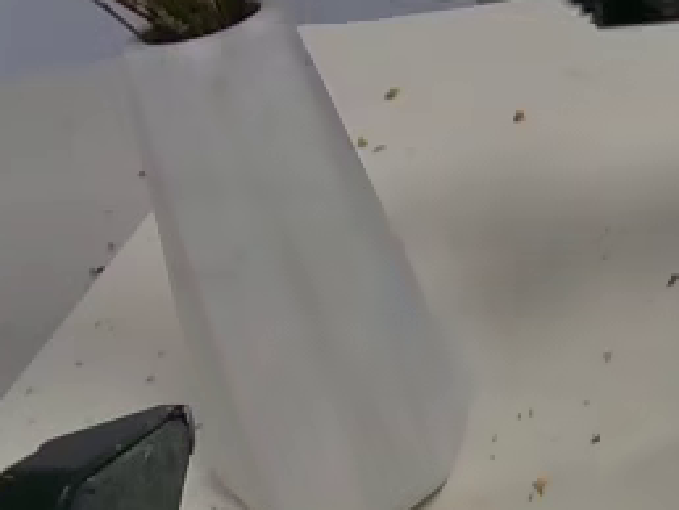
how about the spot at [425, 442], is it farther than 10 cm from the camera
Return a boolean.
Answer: true
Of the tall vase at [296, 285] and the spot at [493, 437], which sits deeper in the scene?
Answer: the spot at [493, 437]
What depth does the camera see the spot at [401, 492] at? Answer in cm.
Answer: ~28.4 cm
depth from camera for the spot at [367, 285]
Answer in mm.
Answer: ~267 mm
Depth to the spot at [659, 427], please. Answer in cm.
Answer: ~29.8 cm
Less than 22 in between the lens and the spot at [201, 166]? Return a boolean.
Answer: true
